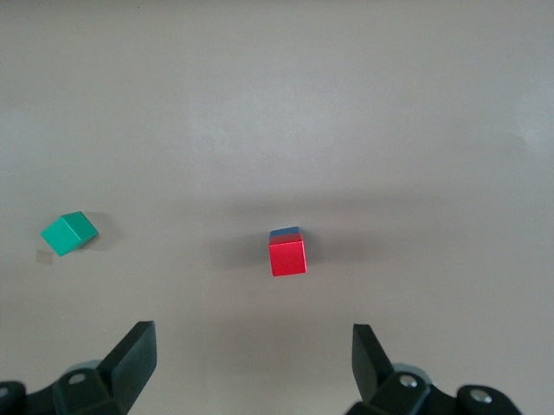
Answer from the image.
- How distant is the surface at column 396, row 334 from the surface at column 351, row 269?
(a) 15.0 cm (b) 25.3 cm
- (a) 15.0 cm
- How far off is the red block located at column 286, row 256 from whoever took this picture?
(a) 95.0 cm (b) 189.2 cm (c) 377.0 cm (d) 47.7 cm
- (d) 47.7 cm
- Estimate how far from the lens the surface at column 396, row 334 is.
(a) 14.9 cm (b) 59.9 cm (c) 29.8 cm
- (b) 59.9 cm
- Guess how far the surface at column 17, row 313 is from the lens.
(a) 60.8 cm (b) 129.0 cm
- (a) 60.8 cm
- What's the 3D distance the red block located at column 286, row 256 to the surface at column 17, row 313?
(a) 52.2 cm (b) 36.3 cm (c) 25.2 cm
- (a) 52.2 cm
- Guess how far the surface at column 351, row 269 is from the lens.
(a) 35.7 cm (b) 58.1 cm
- (b) 58.1 cm
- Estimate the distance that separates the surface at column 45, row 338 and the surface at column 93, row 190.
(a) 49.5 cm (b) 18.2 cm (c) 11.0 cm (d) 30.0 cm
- (d) 30.0 cm
